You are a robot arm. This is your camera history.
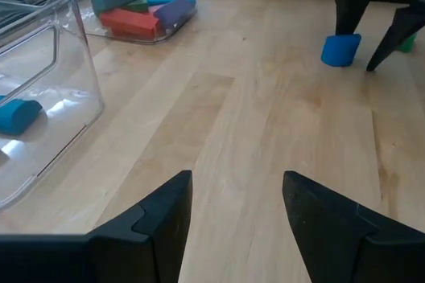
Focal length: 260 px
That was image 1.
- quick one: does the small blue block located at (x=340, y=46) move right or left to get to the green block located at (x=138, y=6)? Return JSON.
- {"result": "left"}
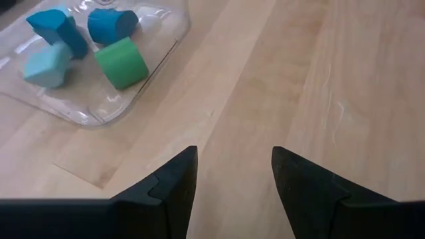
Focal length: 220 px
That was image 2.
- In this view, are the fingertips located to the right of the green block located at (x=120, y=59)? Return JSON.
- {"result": true}
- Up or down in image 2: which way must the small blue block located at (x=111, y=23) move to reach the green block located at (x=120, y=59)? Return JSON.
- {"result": "down"}
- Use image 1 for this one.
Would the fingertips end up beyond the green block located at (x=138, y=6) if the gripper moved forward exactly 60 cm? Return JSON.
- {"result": true}
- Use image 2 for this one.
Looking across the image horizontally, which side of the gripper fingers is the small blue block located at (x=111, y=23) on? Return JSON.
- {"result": "left"}
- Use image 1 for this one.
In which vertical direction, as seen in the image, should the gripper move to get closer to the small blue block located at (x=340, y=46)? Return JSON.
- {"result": "up"}
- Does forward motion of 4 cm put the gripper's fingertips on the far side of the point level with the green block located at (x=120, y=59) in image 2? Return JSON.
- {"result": false}
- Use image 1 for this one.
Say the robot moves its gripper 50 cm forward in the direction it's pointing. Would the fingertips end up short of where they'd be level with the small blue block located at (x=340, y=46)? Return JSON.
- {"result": false}
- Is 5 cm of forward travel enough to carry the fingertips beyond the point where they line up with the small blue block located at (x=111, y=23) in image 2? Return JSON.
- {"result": false}
